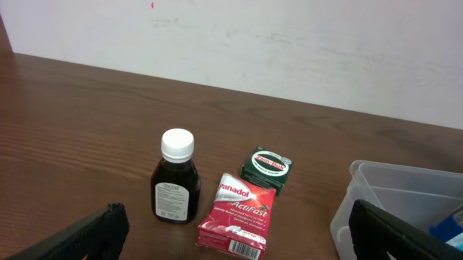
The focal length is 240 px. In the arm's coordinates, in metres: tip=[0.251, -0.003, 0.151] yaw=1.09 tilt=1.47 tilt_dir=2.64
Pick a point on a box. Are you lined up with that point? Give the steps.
Box: pixel (265, 169)
Where the gripper would land if lowered vertically: below the image
Offset right in the image ≈ 0.072 m
Offset up in the image ≈ 0.189 m
Image right, in the arm's axes = (cos(yaw), sin(yaw)) = (cos(1.09), sin(1.09)) = (0.462, 0.887)
Image up, in the arm's axes = (-sin(yaw), cos(yaw)) = (-0.887, 0.462)
Move = offset right · image right + offset up · image up = 0.072 · (0.462, 0.887) + 0.189 · (-0.887, 0.462) = (-0.134, 0.151) m
Goal = tip + move = (0.251, -0.003) + (-0.134, 0.151) = (0.117, 0.148) m
Distance to move = √((-0.134)² + 0.151²) = 0.202 m
Lined up (within 0.02 m)? 0.202 ≥ 0.02, so no
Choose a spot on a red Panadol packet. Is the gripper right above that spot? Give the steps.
Red Panadol packet: pixel (234, 227)
Where the gripper would land if lowered vertically: below the image
Offset right in the image ≈ 0.026 m
Offset up in the image ≈ 0.085 m
Image right, in the arm's axes = (cos(yaw), sin(yaw)) = (cos(1.09), sin(1.09)) = (0.462, 0.887)
Image up, in the arm's axes = (-sin(yaw), cos(yaw)) = (-0.887, 0.462)
Move = offset right · image right + offset up · image up = 0.026 · (0.462, 0.887) + 0.085 · (-0.887, 0.462) = (-0.063, 0.062) m
Goal = tip + move = (0.251, -0.003) + (-0.063, 0.062) = (0.188, 0.059) m
Distance to move = √((-0.063)² + 0.062²) = 0.088 m
Lined up (within 0.02 m)? 0.088 ≥ 0.02, so no
